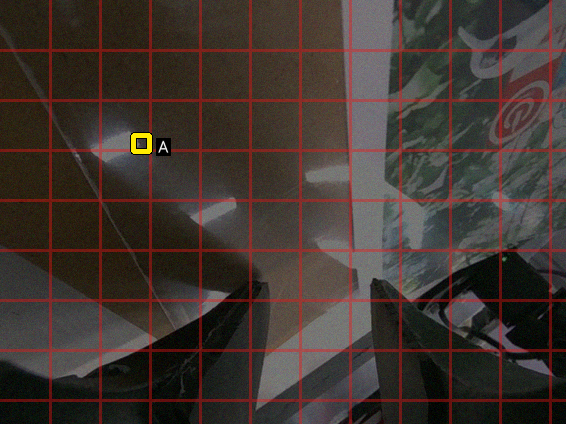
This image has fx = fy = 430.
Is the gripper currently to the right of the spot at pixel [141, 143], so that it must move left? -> Yes
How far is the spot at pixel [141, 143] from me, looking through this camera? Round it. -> Around 3 in
